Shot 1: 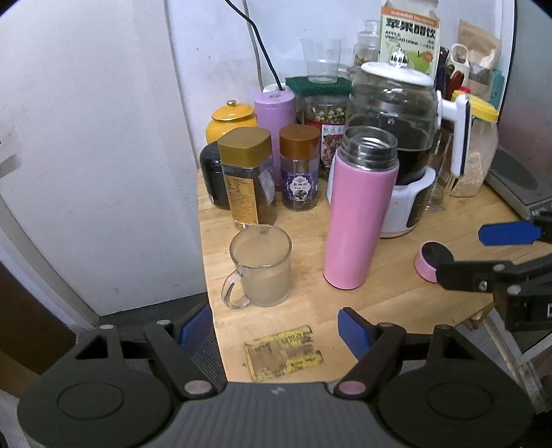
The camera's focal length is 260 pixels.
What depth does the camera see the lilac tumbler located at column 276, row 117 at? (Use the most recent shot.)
396 millimetres, roughly.
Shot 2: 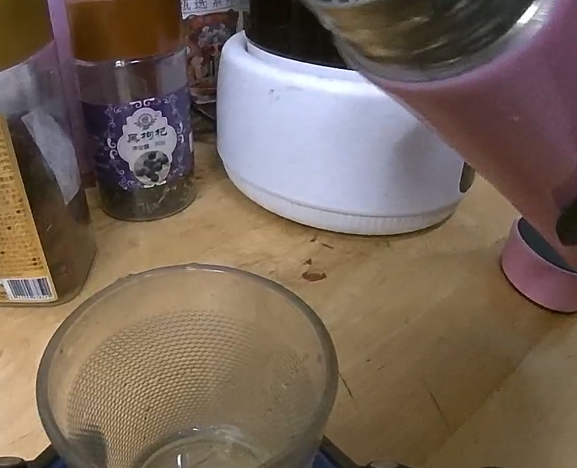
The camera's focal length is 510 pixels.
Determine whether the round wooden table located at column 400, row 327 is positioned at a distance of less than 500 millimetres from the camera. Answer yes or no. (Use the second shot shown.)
yes
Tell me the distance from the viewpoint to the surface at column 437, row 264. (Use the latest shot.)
That's 282 millimetres.
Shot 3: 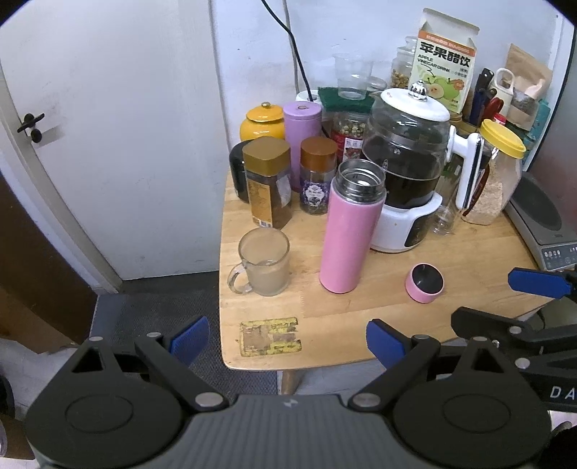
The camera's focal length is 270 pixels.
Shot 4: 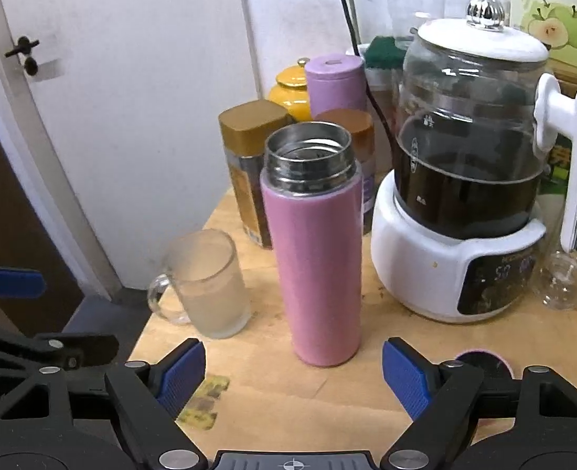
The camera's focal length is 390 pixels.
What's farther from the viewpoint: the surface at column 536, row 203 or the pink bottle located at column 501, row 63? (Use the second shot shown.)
The surface at column 536, row 203 is deeper.
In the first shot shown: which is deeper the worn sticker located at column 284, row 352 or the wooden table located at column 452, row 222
The wooden table is the farther one.
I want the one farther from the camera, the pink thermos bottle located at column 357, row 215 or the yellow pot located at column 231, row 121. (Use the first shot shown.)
It would be the yellow pot.
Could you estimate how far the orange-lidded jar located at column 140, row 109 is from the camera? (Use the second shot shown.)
About 257 millimetres.
